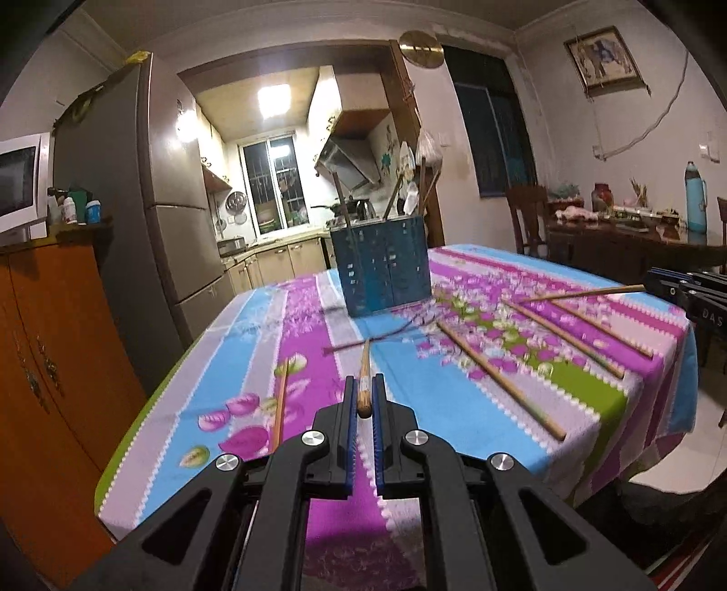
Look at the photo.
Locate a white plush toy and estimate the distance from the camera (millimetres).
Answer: White plush toy not visible
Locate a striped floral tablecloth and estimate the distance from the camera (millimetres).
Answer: 455,409, 209 millimeters
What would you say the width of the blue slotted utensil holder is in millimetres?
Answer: 143
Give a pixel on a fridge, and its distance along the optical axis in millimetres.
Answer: 136,227, 693 millimeters
